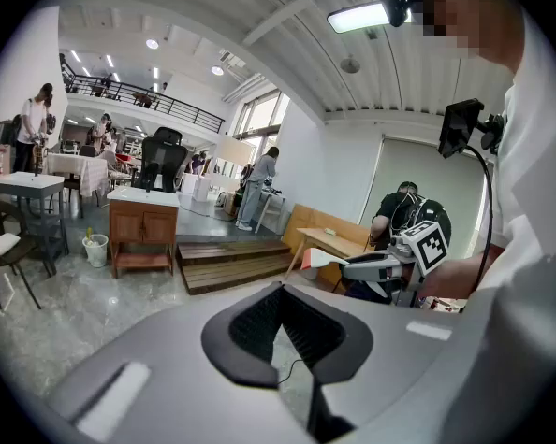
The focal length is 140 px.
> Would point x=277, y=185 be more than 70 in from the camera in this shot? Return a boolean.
true
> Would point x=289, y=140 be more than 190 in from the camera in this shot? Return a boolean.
false
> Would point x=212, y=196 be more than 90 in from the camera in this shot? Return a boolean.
true
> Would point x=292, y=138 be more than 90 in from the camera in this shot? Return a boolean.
true
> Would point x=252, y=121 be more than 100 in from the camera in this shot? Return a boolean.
true
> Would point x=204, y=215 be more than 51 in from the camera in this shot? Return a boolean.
true
